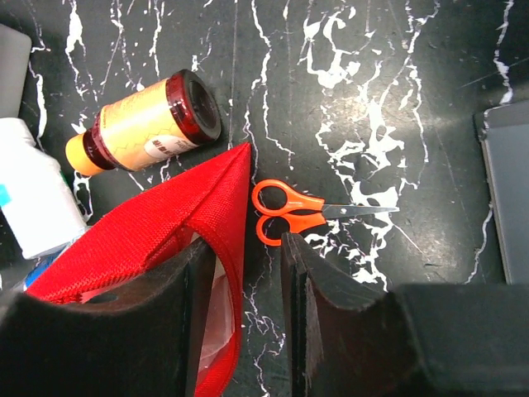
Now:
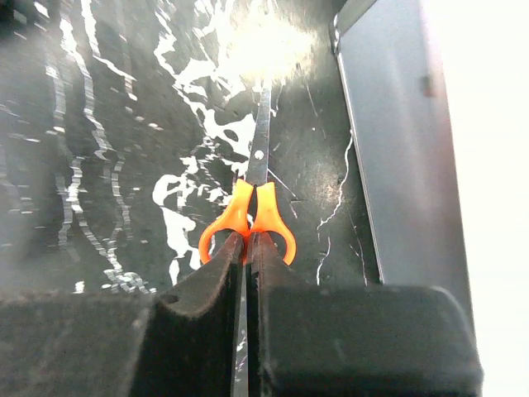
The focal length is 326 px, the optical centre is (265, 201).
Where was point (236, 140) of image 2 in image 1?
[378, 207]
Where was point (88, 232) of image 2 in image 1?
hidden
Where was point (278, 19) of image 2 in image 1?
[426, 111]
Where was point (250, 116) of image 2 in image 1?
[393, 188]
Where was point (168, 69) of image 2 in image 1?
[324, 146]
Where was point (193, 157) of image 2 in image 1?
[336, 220]
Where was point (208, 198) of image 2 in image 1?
[347, 257]
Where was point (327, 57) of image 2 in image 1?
[470, 141]
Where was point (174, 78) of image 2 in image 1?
[329, 156]
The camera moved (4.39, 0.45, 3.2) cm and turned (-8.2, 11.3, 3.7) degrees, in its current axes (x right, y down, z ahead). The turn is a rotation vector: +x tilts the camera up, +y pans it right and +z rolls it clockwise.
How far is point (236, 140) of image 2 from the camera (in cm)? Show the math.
Match in image 1: (378, 207)
Lens distortion: small
With the camera's turn undone = (378, 207) rotated by (8.2, -11.3, -3.7) degrees = (309, 156)
Shift in x = 309 - 236 = 73 px
Pixels from centre = 309 - 265 = 44 px
Depth = (focal length * move right - pixels from centre * move ahead) / shift = (326 * 4.39 - 44 * 3.2) / 73 = (1431.14 - 140.8) / 73 = 1290.34 / 73 = 17.7 cm
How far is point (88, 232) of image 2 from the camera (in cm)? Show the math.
Match in image 1: hidden, so can't triangulate
Depth: about 19.9 cm
